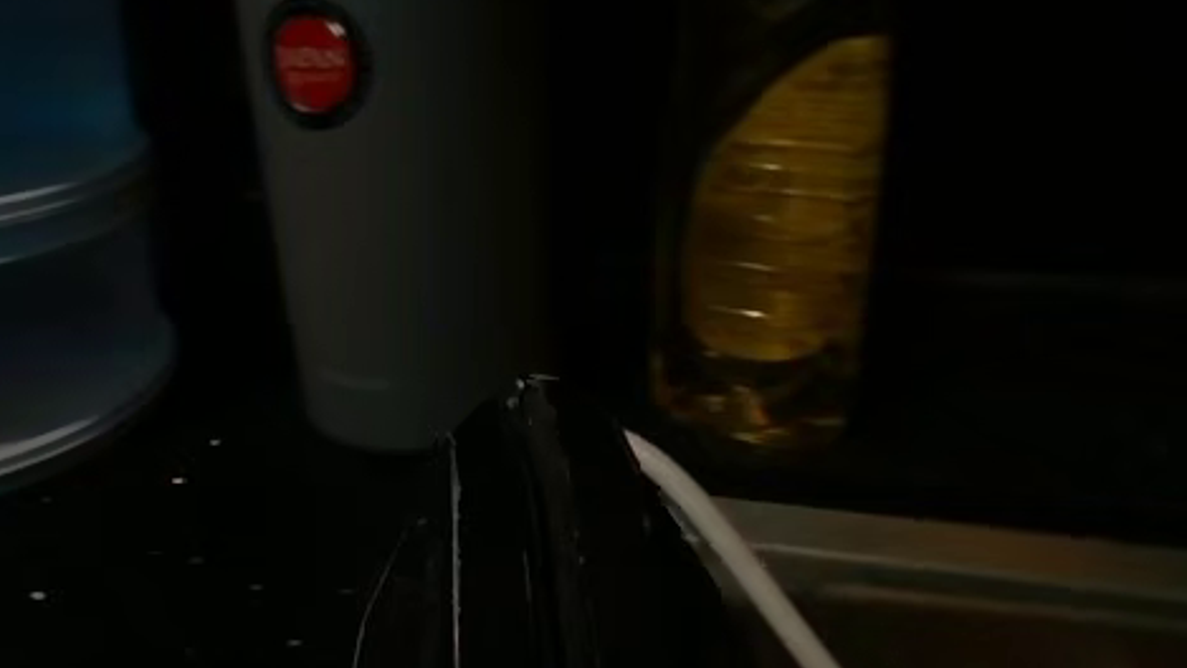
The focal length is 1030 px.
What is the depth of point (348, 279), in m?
0.395
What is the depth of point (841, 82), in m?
0.382
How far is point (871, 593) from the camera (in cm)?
37.4
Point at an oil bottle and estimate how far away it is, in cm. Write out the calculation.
Location: (778, 125)
Edge pixels: (678, 82), (887, 102)
Size in the image = sqrt((887 - 678)^2 + (102 - 82)^2) = 210 px
True size: about 7.7 cm
Depth = focal length * true size / size in the image = 1030 * 7.7 / 210 = 37.8 cm
